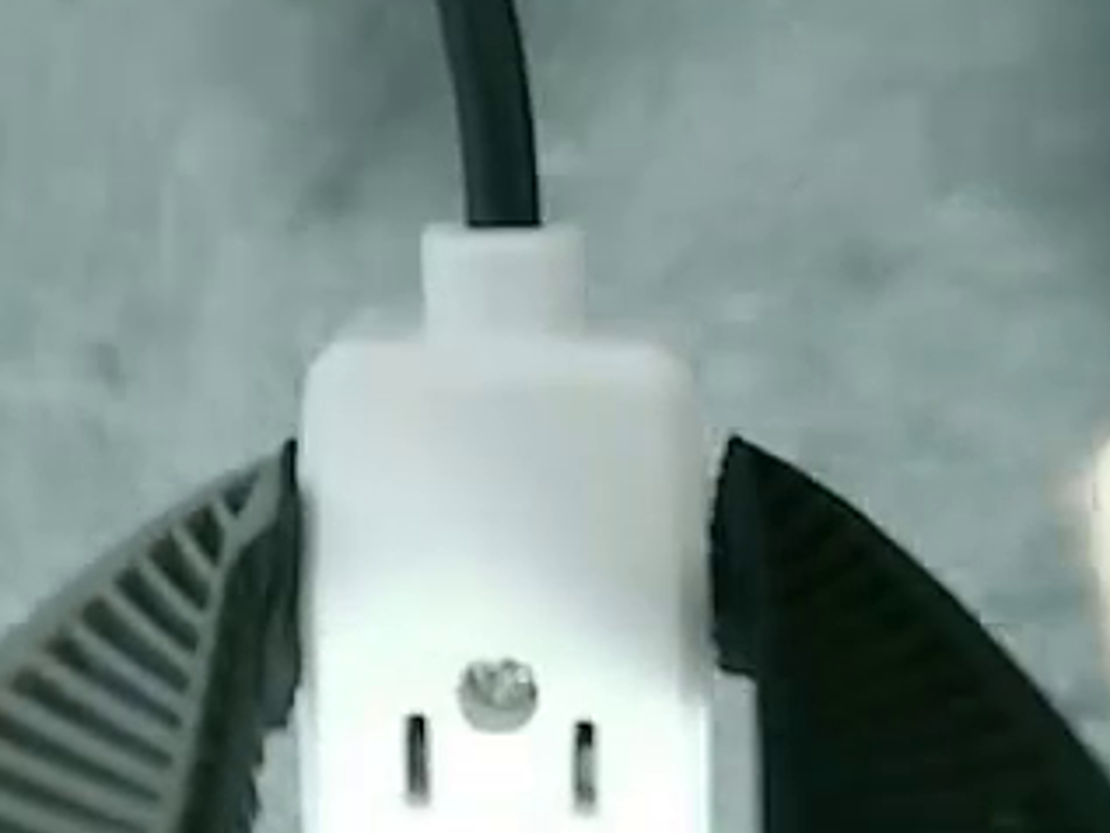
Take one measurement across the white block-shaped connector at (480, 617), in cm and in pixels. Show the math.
Real size ≈ 3.0 cm
Edges: (306, 617), (709, 617)
Size in the image = 709 - 306 = 403 px
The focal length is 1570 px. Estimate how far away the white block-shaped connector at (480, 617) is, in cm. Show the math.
Distance = focal length * real size / size in the image = 1570 * 3.0 / 403 = 11.7 cm
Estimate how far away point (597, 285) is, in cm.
19.2
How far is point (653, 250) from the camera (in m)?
0.190
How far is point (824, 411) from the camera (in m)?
0.197
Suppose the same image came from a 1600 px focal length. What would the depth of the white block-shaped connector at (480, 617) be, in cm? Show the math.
Distance = focal length * real size / size in the image = 1600 * 3.0 / 403 = 11.9 cm
